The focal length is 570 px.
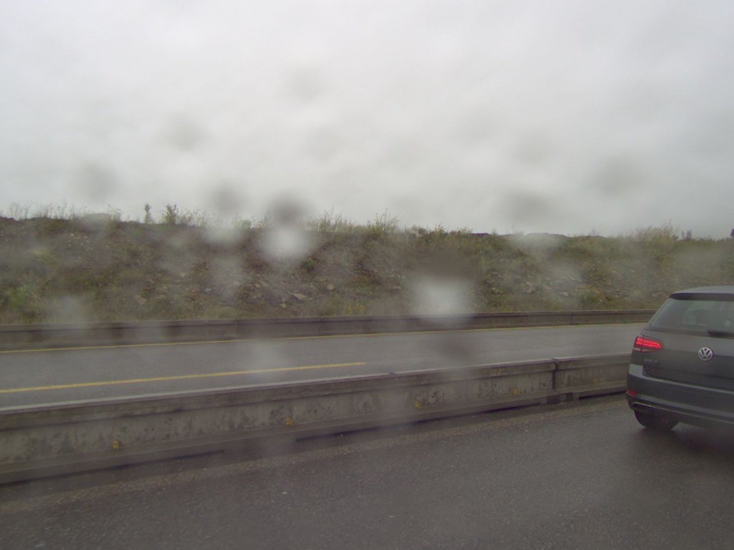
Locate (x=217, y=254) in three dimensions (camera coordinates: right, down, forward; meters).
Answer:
(-5.94, -0.78, 22.18)

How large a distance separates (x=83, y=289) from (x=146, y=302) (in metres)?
2.07

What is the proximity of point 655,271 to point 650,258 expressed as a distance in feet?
7.26

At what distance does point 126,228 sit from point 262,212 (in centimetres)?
659

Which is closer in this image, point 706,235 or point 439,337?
point 439,337

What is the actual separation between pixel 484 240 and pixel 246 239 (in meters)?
15.1

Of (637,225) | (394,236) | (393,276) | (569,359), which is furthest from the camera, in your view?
(637,225)

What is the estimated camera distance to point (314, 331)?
13756 mm

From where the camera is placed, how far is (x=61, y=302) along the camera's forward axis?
16822 mm

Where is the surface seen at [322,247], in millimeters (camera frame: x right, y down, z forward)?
(-2021, -1162, 25581)

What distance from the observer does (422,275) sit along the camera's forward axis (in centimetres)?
2681

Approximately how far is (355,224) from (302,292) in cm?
767

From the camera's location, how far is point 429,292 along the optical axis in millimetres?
25962

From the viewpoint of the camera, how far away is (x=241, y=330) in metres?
12.9

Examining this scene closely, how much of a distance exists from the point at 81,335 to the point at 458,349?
7318 millimetres

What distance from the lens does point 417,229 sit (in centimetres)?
3093

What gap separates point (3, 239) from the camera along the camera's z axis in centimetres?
1803

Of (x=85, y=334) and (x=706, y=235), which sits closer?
(x=85, y=334)

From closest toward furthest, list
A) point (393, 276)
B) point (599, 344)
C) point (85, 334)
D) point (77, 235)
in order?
point (599, 344), point (85, 334), point (77, 235), point (393, 276)

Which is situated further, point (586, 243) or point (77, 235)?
point (586, 243)

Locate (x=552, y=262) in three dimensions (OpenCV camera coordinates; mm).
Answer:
(10450, -707, 33923)

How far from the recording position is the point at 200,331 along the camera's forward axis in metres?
12.3

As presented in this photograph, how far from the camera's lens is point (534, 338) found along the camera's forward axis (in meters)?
13.6
